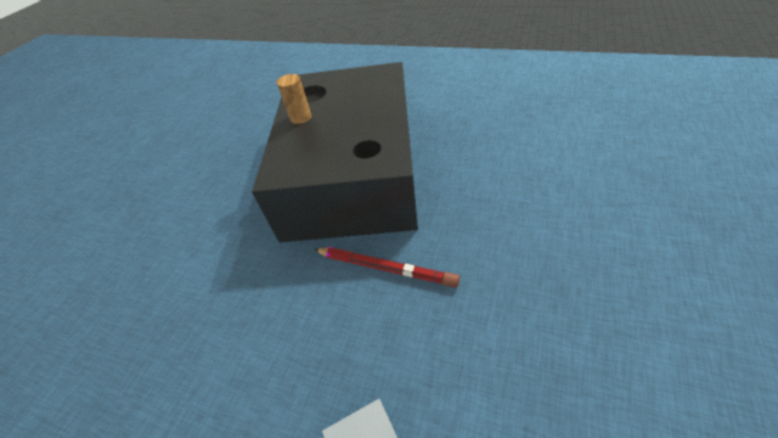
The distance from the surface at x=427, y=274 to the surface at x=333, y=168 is 95 millimeters.
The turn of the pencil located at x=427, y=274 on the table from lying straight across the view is 19 deg.
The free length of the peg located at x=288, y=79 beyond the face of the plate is 32 millimeters.
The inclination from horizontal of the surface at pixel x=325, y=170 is 0 deg.
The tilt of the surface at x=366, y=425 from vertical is 90 deg.
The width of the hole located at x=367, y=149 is 21 millimeters.
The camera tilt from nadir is 42 deg.
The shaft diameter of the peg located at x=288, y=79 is 17 millimeters.
